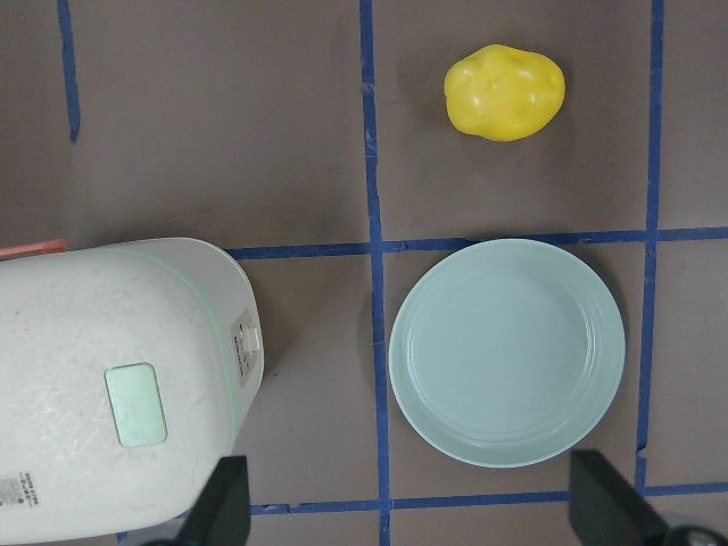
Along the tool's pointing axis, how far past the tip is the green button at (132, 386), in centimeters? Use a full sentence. The along-axis distance from the fingertips to the green button at (132, 386) works out to 11.8 cm.
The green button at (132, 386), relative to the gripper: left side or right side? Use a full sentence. Measured against the claw, the green button at (132, 386) lies left.
